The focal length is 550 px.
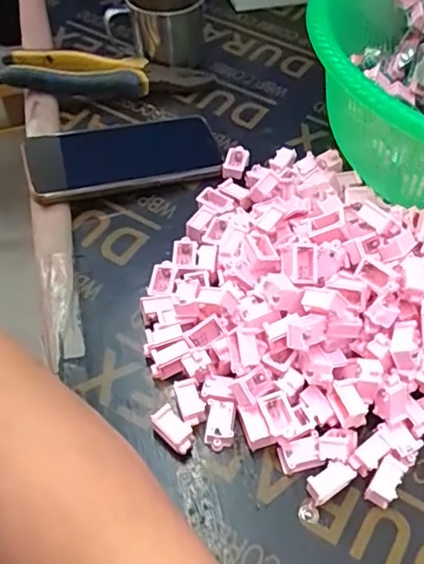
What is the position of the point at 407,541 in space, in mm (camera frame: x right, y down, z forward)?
(113, 151, 307)

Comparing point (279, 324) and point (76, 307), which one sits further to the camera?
point (76, 307)

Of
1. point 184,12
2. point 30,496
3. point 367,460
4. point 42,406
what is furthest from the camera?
point 184,12

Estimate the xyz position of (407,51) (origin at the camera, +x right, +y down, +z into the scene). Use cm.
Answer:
(18.2, -21.3, 51.8)

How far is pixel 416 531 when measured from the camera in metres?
0.31

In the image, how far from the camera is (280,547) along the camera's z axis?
307mm

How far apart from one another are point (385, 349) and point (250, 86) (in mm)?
336

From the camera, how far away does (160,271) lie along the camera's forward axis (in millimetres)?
410

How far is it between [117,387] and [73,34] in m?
0.42

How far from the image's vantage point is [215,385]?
356mm

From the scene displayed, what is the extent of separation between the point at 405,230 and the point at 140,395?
0.21 metres

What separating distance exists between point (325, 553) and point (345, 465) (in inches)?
1.98

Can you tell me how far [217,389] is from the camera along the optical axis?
0.35 metres

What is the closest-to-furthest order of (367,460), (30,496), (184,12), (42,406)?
(30,496), (42,406), (367,460), (184,12)

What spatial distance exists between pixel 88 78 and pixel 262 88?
17.1 centimetres

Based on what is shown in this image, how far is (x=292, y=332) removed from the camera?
33.5 centimetres

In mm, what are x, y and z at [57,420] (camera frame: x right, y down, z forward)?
(-80, 73, 289)

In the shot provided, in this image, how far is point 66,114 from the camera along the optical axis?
52.8cm

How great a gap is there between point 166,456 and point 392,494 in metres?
0.14

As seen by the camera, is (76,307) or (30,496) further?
(76,307)

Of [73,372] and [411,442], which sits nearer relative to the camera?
[411,442]

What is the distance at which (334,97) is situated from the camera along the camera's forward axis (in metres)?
0.48

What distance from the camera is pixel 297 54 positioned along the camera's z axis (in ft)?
1.95
